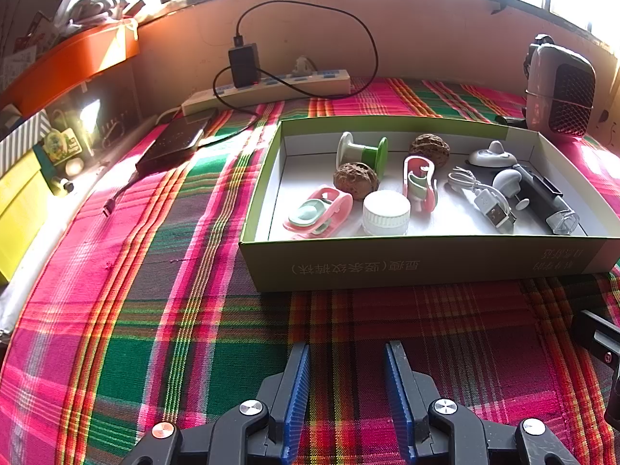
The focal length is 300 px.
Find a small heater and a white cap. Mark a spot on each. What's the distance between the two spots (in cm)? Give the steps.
Small heater: pixel (561, 80), depth ≈ 22.2 cm
White cap: pixel (384, 208), depth ≈ 15.9 cm
Offset across the image ≈ 30.4 cm
Depth offset = 22.2 − 15.9 = 6.3 cm
Total distance = √(offset across the image² + depth offset²) = √(30.4² + 6.3²) = 31.0 cm
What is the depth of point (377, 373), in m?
0.12
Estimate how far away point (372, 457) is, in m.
0.10
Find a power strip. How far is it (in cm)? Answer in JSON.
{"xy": [326, 82], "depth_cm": 34.9}
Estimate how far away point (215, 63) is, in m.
0.39
